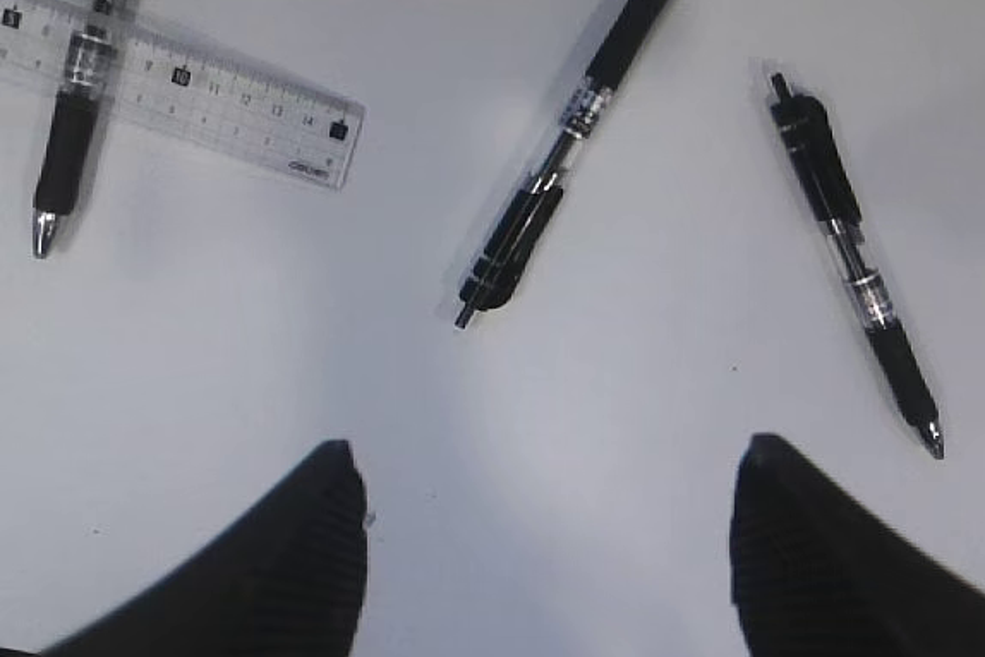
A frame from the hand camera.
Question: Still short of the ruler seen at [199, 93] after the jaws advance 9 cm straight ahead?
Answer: yes

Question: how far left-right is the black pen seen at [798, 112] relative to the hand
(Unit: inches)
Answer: 3.4 in to the right

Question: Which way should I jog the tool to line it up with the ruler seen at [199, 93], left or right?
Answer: left

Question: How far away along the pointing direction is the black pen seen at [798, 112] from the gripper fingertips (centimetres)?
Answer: 17.3 cm

